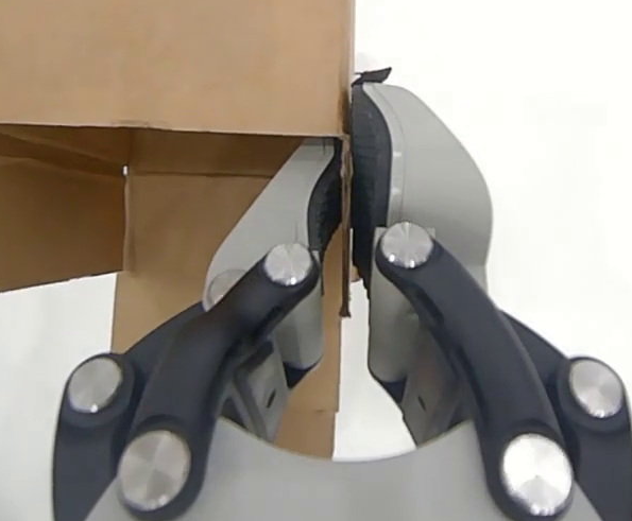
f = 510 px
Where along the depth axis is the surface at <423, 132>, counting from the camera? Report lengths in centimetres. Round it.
Estimated at 9 cm.
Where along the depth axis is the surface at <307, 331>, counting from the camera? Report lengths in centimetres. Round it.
Estimated at 9 cm.
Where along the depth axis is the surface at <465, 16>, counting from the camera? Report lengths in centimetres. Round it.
Estimated at 26 cm.
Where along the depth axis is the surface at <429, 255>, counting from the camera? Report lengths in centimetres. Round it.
Estimated at 8 cm.
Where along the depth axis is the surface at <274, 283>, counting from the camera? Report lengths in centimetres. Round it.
Estimated at 8 cm.
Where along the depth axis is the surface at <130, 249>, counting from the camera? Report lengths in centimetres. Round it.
Estimated at 18 cm.
